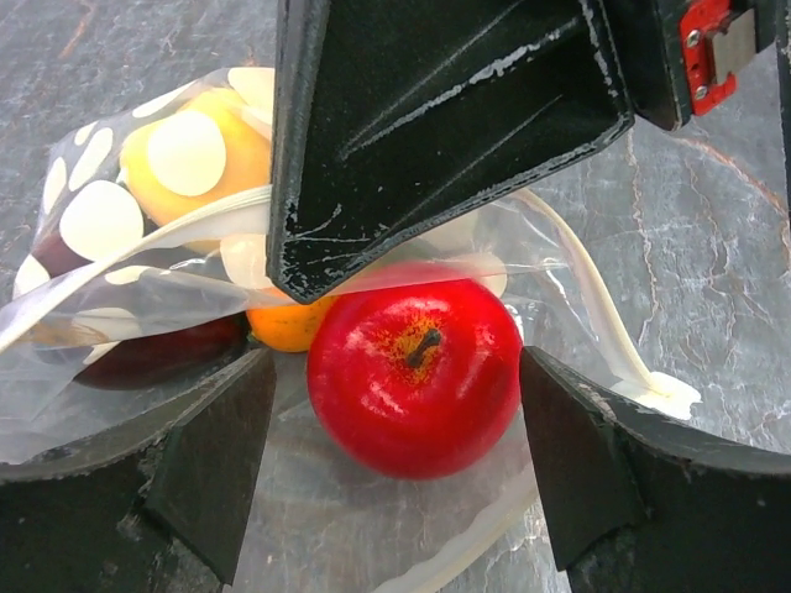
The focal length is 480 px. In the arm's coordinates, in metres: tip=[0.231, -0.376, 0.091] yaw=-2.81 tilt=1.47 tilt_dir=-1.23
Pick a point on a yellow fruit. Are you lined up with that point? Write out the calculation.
Yellow fruit: pixel (187, 153)
Where the gripper would land, going straight down: (395, 357)
Offset right in the picture ≈ -0.068 m
Offset up in the picture ≈ 0.065 m
Picture right, in the arm's axes = (cos(yaw), sin(yaw)) = (cos(-2.81), sin(-2.81)) = (-0.946, -0.326)
Picture up, in the arm's axes = (-sin(yaw), cos(yaw)) = (0.326, -0.946)
Move = offset right · picture right + offset up · picture up = -0.068 · (-0.946, -0.326) + 0.065 · (0.326, -0.946) = (0.086, -0.039) m
New position = tip + move = (0.231, -0.376) + (0.086, -0.039) = (0.317, -0.415) m
Length of the move = √(0.086² + (-0.039)²) = 0.094 m
Lined up (within 0.02 m)? 0.094 ≥ 0.02, so no
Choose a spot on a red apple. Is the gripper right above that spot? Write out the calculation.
Red apple: pixel (414, 377)
Where the gripper would land, going straight down: (395, 357)
Offset right in the picture ≈ 0.005 m
Offset up in the picture ≈ -0.002 m
Picture right, in the arm's axes = (cos(yaw), sin(yaw)) = (cos(-2.81), sin(-2.81)) = (-0.946, -0.326)
Picture up, in the arm's axes = (-sin(yaw), cos(yaw)) = (0.326, -0.946)
Move = offset right · picture right + offset up · picture up = 0.005 · (-0.946, -0.326) + (-0.002) · (0.326, -0.946) = (-0.005, 0.000) m
New position = tip + move = (0.231, -0.376) + (-0.005, 0.000) = (0.226, -0.376) m
Length of the move = √((-0.005)² + 0.000²) = 0.005 m
Lined up (within 0.02 m)? 0.005 < 0.02, so yes
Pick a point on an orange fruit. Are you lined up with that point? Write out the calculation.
Orange fruit: pixel (282, 324)
Where the gripper would land, going straight down: (395, 357)
Offset right in the picture ≈ -0.053 m
Offset up in the picture ≈ 0.037 m
Picture right, in the arm's axes = (cos(yaw), sin(yaw)) = (cos(-2.81), sin(-2.81)) = (-0.946, -0.326)
Picture up, in the arm's axes = (-sin(yaw), cos(yaw)) = (0.326, -0.946)
Move = offset right · picture right + offset up · picture up = -0.053 · (-0.946, -0.326) + 0.037 · (0.326, -0.946) = (0.062, -0.018) m
New position = tip + move = (0.231, -0.376) + (0.062, -0.018) = (0.293, -0.394) m
Length of the move = √(0.062² + (-0.018)²) = 0.065 m
Lined up (within 0.02 m)? 0.065 ≥ 0.02, so no
